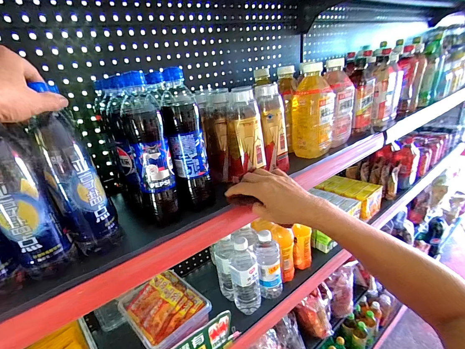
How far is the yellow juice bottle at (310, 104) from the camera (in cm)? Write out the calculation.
Edge pixels: (316, 62), (309, 159)
Physical size: about 23.2 cm
Size in the image = sqrt((316 - 309)^2 + (159 - 62)^2) = 97 px
Focal length: about 250 px
Distance = focal length * physical size / size in the image = 250 * 23.2 / 97 = 59.8 cm
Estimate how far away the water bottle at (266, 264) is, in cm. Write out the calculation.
Edge pixels: (262, 230), (274, 298)
Physical size: about 18.2 cm
Size in the image = sqrt((274 - 262)^2 + (298 - 230)^2) = 69 px
Distance = focal length * physical size / size in the image = 250 * 18.2 / 69 = 65.9 cm
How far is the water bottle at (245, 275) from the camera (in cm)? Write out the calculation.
Edge pixels: (240, 236), (248, 315)
Physical size: about 19.6 cm
Size in the image = sqrt((248 - 240)^2 + (315 - 236)^2) = 79 px
Distance = focal length * physical size / size in the image = 250 * 19.6 / 79 = 62.0 cm
